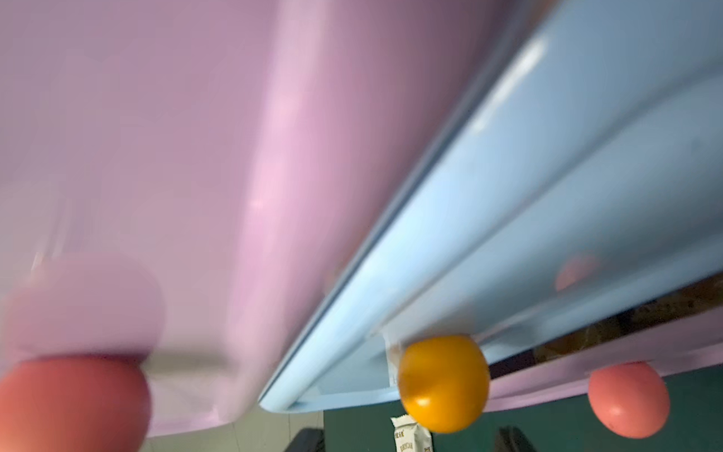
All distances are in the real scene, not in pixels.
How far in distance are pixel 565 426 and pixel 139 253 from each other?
0.688 ft

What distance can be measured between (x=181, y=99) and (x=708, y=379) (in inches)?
7.37

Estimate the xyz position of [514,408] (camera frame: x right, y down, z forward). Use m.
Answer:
(0.091, 0.101, 0.211)

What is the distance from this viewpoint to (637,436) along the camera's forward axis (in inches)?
4.58

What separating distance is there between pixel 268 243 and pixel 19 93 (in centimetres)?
2.8

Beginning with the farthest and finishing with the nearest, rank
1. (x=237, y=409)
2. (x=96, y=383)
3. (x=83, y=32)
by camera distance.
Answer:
1. (x=237, y=409)
2. (x=96, y=383)
3. (x=83, y=32)

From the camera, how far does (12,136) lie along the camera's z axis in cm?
4.1

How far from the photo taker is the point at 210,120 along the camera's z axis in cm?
4.1

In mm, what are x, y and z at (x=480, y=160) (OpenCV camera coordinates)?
(14, -7, 42)

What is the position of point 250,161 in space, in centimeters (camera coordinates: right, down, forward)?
(-1.2, -0.7, 4.4)

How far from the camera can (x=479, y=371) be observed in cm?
10.4

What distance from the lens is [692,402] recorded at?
0.437ft

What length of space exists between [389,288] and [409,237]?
13 millimetres

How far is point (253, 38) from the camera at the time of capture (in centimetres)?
3.9

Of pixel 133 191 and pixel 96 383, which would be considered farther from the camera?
pixel 96 383

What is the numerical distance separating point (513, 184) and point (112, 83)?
4.3 centimetres

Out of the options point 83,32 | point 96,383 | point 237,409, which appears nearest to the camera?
point 83,32

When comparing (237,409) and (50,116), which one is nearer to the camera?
(50,116)

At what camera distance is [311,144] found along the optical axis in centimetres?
4.3

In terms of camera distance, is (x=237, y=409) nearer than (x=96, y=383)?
No

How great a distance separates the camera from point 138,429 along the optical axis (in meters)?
0.069

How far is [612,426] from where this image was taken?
12.0cm
